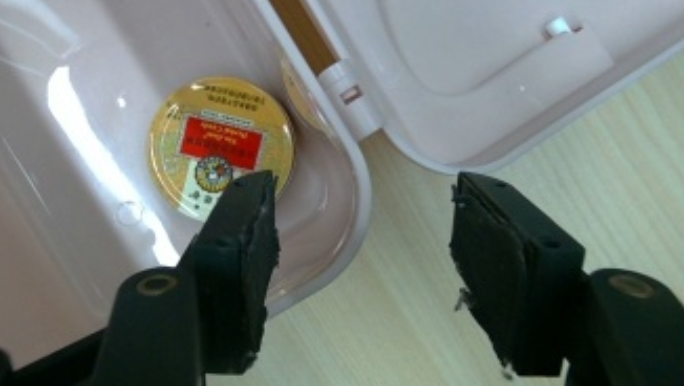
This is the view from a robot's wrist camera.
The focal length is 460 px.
Compute the depth of the spot at column 74, row 166 in camera coordinates. Use millimeters. No need to be exact. Return JSON. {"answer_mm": 231}
Which has the larger distance to the camera, the spot at column 242, row 244 or the spot at column 617, row 126? Return JSON. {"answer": "spot at column 617, row 126"}
What distance is the spot at column 131, row 221 from the camera at in millimeters? No need to be exact. Return JSON. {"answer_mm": 234}
Depth to the spot at column 145, row 139, please. Use millimeters. No need to be exact. Return JSON. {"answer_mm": 233}
How far off is the spot at column 617, row 126 from the spot at column 164, row 93 in millimeters? No need to be exact. Return JSON. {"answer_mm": 245}
The spot at column 87, row 114 — depth in millimeters? No need to be exact. Return JSON. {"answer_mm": 230}
